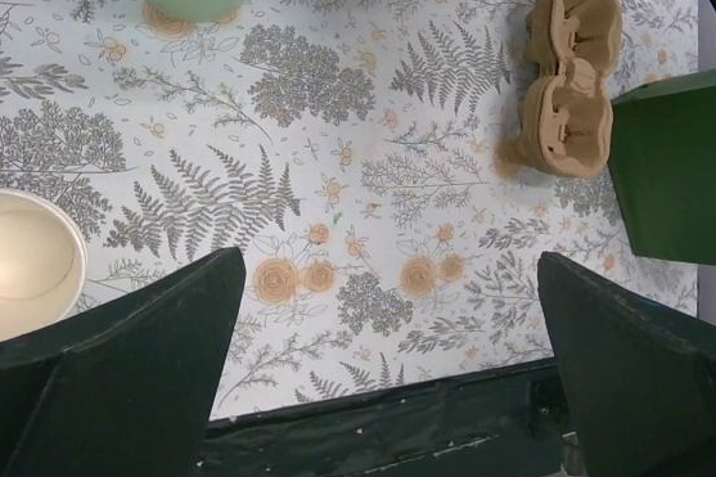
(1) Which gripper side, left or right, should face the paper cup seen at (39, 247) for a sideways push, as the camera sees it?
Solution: Left.
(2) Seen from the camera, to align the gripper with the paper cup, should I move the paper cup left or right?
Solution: Right.
